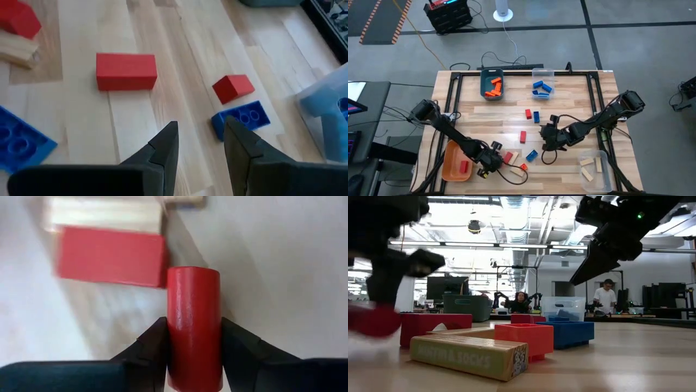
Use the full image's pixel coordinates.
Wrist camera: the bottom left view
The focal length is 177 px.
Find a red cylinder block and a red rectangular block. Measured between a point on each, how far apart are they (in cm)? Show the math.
Red cylinder block: at (193, 324), depth ~ 8.2 cm
Red rectangular block: at (110, 256), depth ~ 9.8 cm
Offset across the image ~ 5.7 cm
Depth offset = 9.8 - 8.2 = 1.6 cm
Straight-line distance = sqrt(offset across the image**2 + depth offset**2) = sqrt(5.7**2 + 1.6**2) = 5.9 cm
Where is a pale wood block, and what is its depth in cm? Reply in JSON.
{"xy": [103, 213], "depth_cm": 11.3}
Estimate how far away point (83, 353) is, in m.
0.13
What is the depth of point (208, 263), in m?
0.12
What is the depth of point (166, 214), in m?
0.13
